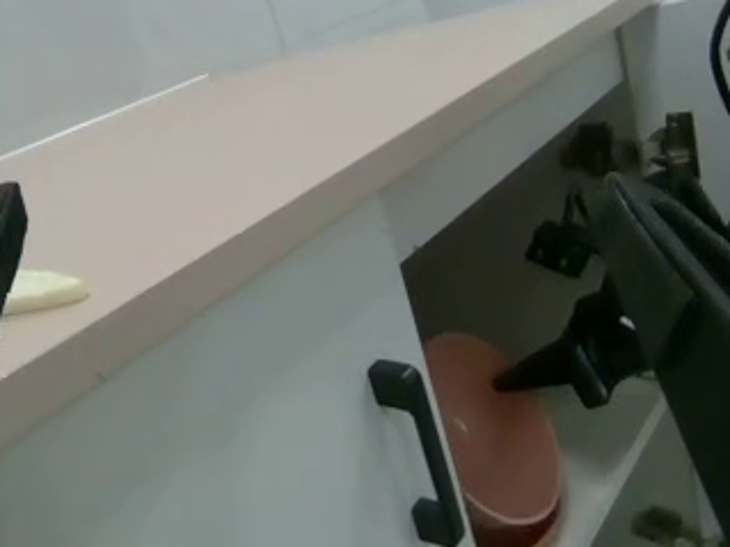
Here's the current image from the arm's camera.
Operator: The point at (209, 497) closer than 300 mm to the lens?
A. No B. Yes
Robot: B
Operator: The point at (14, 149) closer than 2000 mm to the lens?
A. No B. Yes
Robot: B
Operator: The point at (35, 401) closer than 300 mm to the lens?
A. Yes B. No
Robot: A
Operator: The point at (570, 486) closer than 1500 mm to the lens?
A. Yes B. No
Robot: A
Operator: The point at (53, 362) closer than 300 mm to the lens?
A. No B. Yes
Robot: B
